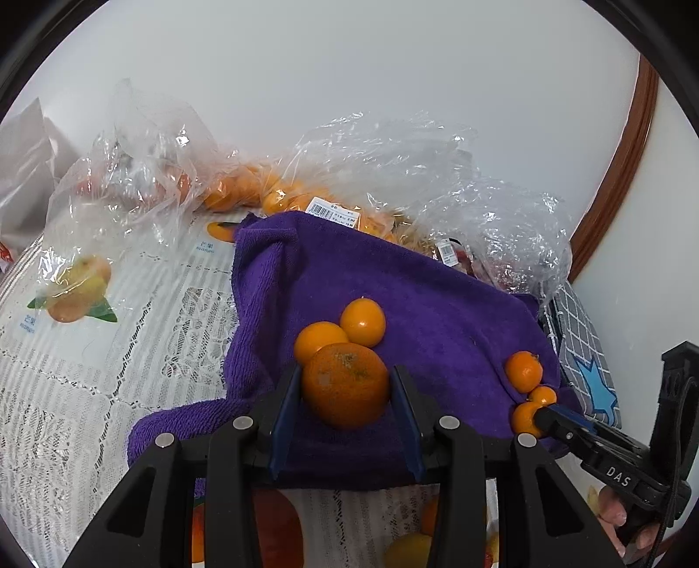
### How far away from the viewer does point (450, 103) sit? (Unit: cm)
30.2 centimetres

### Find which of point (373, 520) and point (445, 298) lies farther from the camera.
Point (445, 298)

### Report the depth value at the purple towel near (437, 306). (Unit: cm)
27.5 centimetres

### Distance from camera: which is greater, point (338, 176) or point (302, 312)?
Point (338, 176)

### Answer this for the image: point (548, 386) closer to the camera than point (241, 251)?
No

